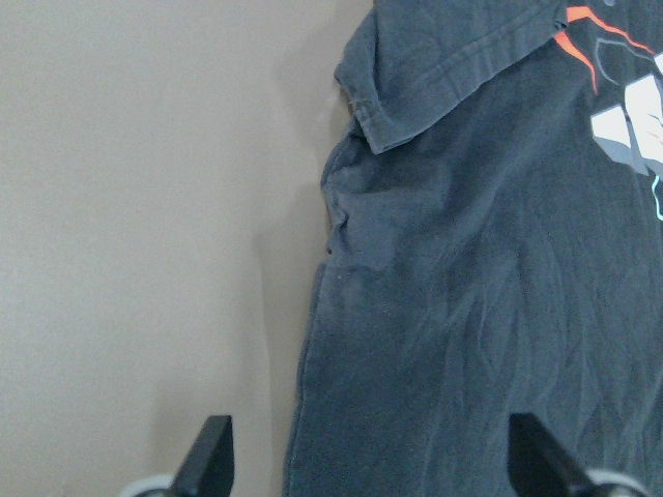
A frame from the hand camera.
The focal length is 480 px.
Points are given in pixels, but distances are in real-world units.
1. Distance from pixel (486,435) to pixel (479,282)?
About 77 mm apart.
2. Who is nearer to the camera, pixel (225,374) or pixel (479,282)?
Pixel (225,374), by the look of it.
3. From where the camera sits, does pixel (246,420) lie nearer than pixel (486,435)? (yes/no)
yes
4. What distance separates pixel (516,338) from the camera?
Approximately 260 mm.
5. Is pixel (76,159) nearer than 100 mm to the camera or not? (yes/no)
no
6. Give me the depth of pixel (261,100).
About 229 mm.
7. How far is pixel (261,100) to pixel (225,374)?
Approximately 126 mm.
